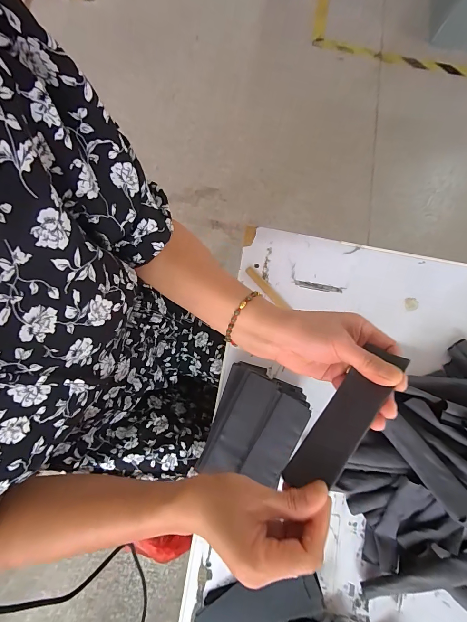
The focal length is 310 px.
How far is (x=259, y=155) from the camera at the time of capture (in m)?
1.63

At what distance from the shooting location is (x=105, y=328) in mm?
283

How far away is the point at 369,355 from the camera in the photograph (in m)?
0.29

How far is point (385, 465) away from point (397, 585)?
0.15 metres

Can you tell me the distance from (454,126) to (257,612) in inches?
81.48

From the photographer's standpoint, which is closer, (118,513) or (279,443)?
(118,513)

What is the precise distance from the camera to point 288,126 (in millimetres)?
1703

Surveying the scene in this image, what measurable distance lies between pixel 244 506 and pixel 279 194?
1.50m

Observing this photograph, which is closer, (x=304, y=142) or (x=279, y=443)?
(x=279, y=443)

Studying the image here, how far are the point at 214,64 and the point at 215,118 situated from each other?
309 mm

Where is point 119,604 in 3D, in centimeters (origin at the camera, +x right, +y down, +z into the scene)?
(-40.1, 103.1, 109.9)

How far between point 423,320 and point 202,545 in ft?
1.62

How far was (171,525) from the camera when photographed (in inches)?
10.88

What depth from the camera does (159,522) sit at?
276mm

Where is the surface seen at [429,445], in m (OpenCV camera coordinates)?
(0.267, 0.183, 0.427)

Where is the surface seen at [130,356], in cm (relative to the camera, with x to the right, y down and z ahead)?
(-13.3, 5.9, 40.3)

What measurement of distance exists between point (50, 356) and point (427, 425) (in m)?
0.47

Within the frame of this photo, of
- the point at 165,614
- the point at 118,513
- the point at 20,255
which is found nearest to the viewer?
the point at 20,255

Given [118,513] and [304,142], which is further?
[304,142]

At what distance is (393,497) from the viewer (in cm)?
43.1

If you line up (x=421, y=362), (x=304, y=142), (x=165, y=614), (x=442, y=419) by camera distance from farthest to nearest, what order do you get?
1. (x=304, y=142)
2. (x=165, y=614)
3. (x=421, y=362)
4. (x=442, y=419)

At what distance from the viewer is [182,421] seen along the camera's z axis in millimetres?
544

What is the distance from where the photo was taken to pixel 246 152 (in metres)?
1.64
